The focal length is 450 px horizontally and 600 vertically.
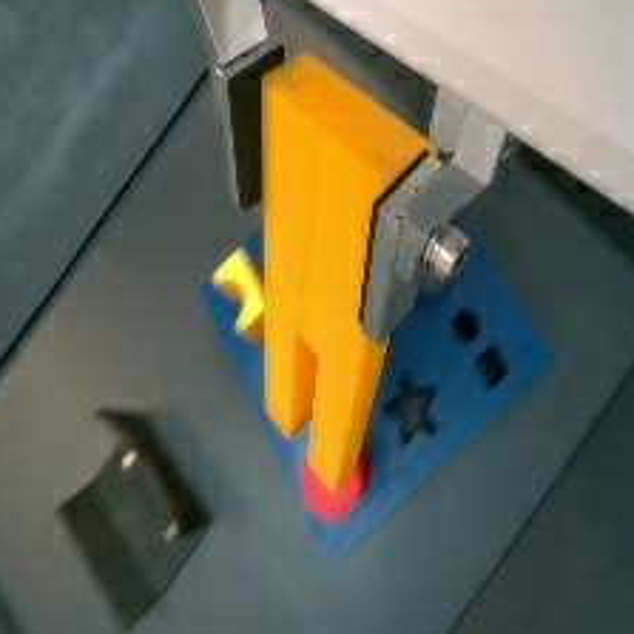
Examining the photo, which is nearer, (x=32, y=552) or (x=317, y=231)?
(x=317, y=231)

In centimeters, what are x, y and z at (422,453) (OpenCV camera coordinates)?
(8.9, 8.7, 37.8)

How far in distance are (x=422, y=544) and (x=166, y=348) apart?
304 millimetres

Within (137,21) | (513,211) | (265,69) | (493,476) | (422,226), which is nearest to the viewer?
(422,226)

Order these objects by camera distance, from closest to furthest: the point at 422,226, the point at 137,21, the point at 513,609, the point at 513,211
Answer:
the point at 422,226 < the point at 513,609 < the point at 513,211 < the point at 137,21

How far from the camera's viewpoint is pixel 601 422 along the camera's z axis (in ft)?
1.307

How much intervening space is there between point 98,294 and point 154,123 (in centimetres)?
16.5

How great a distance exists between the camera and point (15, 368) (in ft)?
1.672

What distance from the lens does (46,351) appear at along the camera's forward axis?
50.6 cm

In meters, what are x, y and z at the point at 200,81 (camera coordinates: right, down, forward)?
(-0.140, -0.213, 0.530)

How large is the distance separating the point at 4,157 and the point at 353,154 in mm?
501

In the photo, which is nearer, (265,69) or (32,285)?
(265,69)

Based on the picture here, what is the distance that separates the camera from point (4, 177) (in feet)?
1.533

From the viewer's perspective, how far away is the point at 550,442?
1.345ft

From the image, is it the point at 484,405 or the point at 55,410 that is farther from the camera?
the point at 55,410

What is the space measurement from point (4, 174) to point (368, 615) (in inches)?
20.09

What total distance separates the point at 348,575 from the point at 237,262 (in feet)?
0.797

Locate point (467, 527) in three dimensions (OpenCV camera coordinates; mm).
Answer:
(138, 145, 408)

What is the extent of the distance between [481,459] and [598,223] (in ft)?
0.647

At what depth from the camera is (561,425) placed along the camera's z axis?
0.411 m

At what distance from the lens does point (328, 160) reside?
4.90 inches

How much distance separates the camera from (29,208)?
1.585ft

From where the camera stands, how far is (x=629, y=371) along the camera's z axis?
1.346 ft
